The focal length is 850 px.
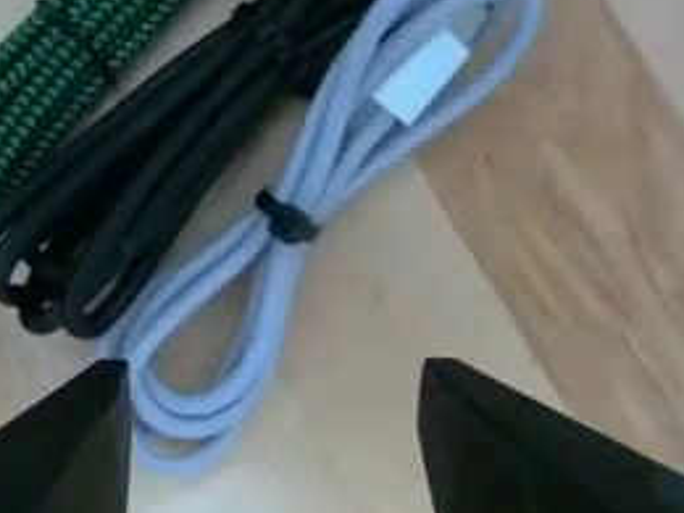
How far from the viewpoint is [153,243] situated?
0.522ft

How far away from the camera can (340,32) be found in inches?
6.20

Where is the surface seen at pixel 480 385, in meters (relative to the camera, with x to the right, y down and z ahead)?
(0.015, 0.015, 0.100)

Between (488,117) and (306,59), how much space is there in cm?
3.8

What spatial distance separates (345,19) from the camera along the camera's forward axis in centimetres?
15.7

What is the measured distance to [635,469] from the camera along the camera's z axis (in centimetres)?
8.0

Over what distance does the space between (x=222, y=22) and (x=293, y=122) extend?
0.081ft

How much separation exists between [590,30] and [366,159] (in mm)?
49

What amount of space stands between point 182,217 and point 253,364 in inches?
1.23

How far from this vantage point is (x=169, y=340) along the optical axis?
0.556ft

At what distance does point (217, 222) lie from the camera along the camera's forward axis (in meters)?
0.170

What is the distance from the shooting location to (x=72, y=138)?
160 mm

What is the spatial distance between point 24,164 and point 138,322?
0.124 ft

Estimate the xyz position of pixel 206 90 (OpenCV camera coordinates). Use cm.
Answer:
(-2.6, -3.1, 15.7)

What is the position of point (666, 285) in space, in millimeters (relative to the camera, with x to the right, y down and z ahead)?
(60, 5, 171)

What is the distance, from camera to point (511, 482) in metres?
0.085

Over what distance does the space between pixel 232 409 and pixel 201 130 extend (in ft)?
0.177

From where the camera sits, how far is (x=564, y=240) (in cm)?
17.1
